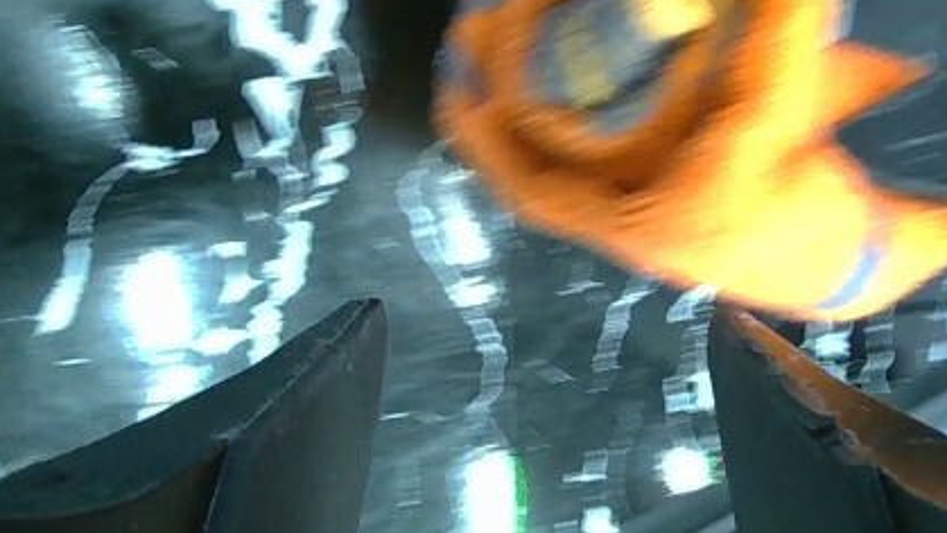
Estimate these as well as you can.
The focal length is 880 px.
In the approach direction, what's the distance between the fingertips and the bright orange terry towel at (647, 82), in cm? Approx. 3.3 cm
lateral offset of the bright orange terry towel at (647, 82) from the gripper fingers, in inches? Right 0.7 in
